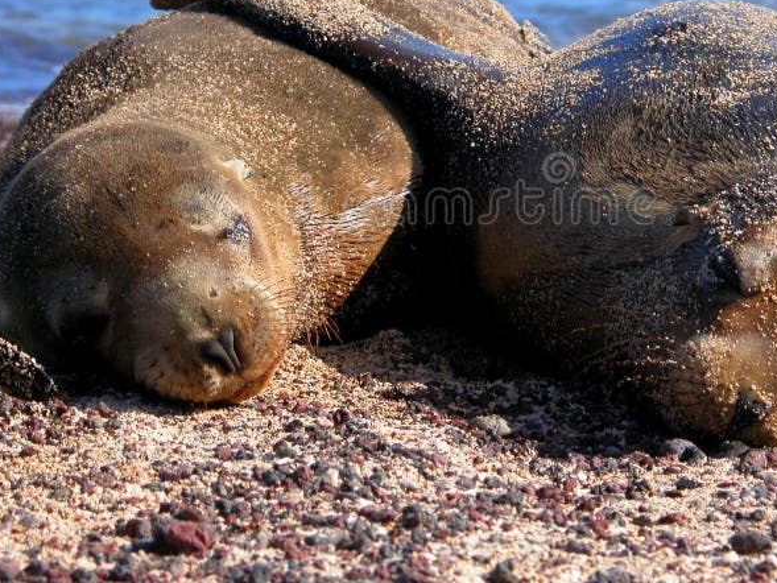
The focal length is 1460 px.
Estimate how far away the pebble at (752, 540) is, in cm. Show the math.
Endpoints: (728, 542), (771, 542)
Real size ≈ 10.7 cm
Size in pixels = 771 − 728 = 43 px
Depth = focal length × real size / size in pixels = 1460 × 10.7 / 43 = 363.3 cm
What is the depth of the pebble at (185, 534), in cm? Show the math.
Endpoints: (152, 536), (211, 538)
Real size ≈ 14.4 cm
Size in pixels = √((211 − 152)² + (538 − 536)²) = 59 px
Depth = focal length × real size / size in pixels = 1460 × 14.4 / 59 = 356.3 cm
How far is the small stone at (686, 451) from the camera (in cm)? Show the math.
Endpoints: (662, 442), (706, 460)
Real size ≈ 14.4 cm
Size in pixels = √((706 − 662)² + (460 − 442)²) = 48 px
Depth = focal length × real size / size in pixels = 1460 × 14.4 / 48 = 438.0 cm
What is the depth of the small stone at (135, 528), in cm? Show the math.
Endpoints: (119, 528), (152, 528)
Real size ≈ 8.2 cm
Size in pixels = 152 − 119 = 33 px
Depth = focal length × real size / size in pixels = 1460 × 8.2 / 33 = 362.8 cm
